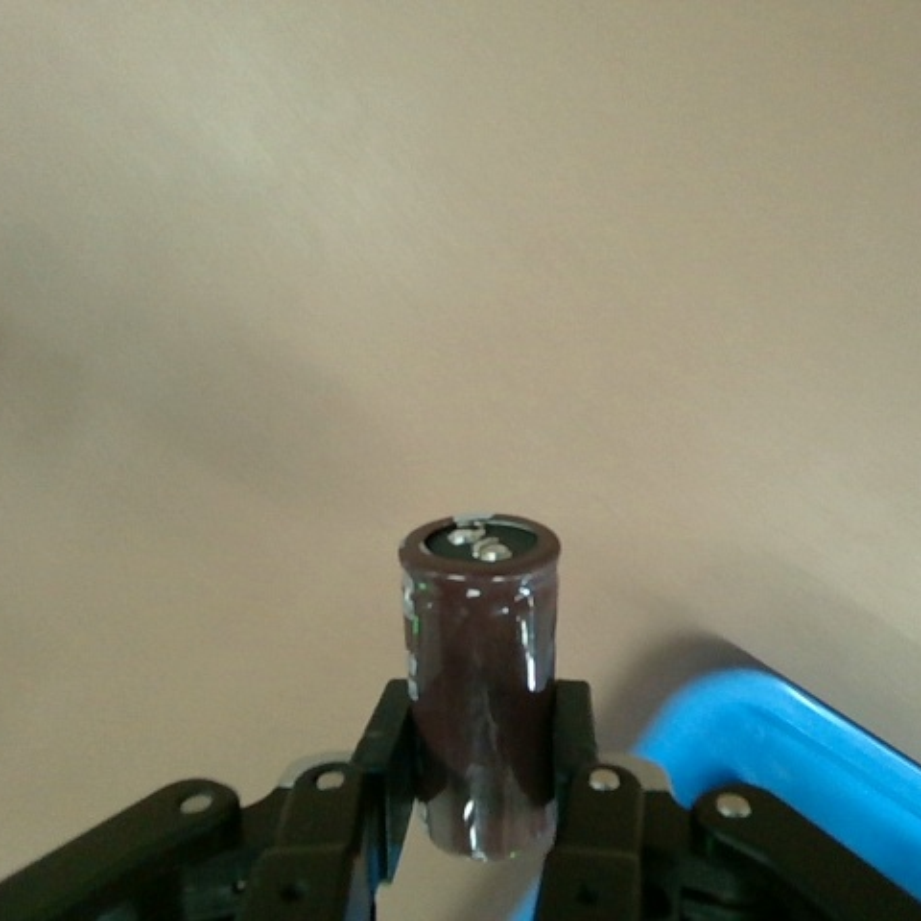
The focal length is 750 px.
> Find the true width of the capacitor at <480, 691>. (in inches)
It's about 1.1 inches across.
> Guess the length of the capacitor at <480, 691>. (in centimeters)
I'd put the capacitor at <480, 691> at 6.9 centimeters.
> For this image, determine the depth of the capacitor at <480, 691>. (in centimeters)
About 14.1 centimeters.
